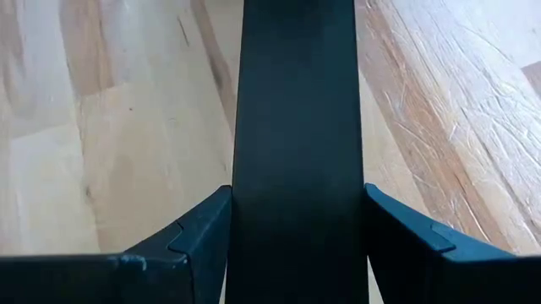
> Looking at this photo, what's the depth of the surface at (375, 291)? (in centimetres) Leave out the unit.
13.8
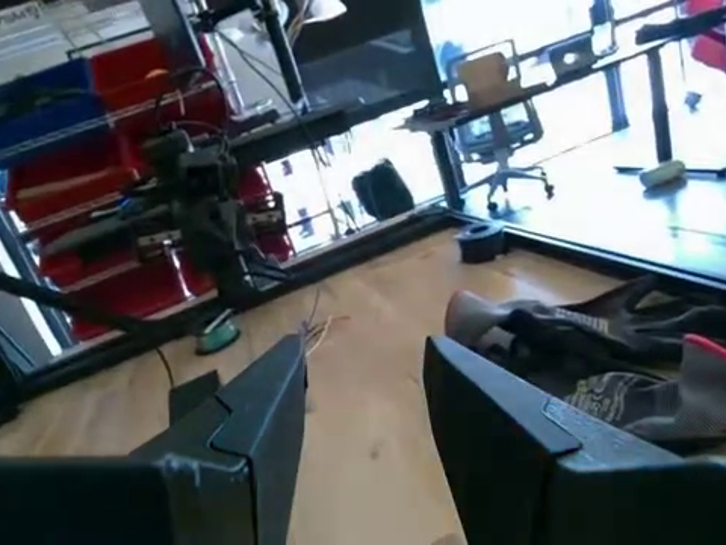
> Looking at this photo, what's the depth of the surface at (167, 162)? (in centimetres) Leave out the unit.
58.4
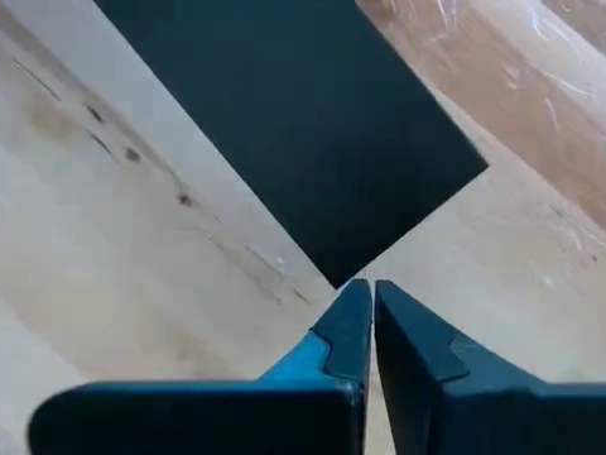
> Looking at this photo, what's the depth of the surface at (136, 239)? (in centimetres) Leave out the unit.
16.7
